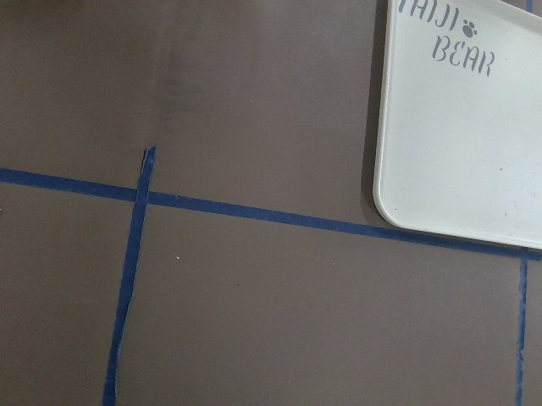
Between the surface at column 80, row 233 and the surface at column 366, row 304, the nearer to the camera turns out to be the surface at column 80, row 233.
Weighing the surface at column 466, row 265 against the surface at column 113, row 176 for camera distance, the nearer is the surface at column 113, row 176.
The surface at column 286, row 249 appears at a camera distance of 0.337 meters.
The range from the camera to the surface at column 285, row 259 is 0.336 meters.
